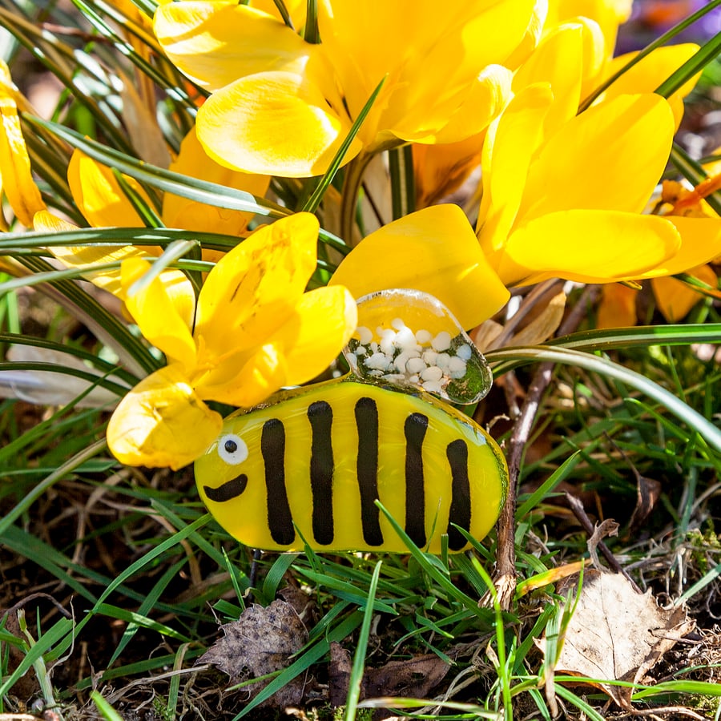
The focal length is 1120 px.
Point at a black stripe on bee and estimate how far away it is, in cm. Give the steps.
Pixel: (368, 469)
Opposite edges: (366, 397), (371, 545)
Apparent size = √((371 - 366)² + (545 - 397)²) = 148 px
Real size ≈ 3.4 cm
Distance = focal length × real size / apparent size = 1120 × 3.4 / 148 = 25.7 cm
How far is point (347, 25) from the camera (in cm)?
25.1
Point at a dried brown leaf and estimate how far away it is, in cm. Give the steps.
Pixel: (615, 631)
Opposite edges: (556, 666), (681, 607)
Apparent size = √((681 - 556)² + (666 - 607)²) = 138 px
Real size ≈ 3.3 cm
Distance = focal length × real size / apparent size = 1120 × 3.3 / 138 = 26.8 cm
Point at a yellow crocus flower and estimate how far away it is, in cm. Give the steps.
Pixel: (227, 343)
Opposite edges: (112, 451), (316, 242)
Apparent size = √((316 - 112)² + (451 - 242)²) = 292 px
Real size ≈ 6.0 cm
Distance = focal length × real size / apparent size = 1120 × 6.0 / 292 = 23.0 cm
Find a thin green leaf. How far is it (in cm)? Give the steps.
Pixel: (167, 177)
Opposite edges: (30, 119), (284, 215)
Apparent size = √((284 - 30)² + (215 - 119)²) = 272 px
Real size ≈ 5.7 cm
Distance = focal length × real size / apparent size = 1120 × 5.7 / 272 = 23.5 cm
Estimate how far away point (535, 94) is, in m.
0.235
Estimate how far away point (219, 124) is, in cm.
23.5
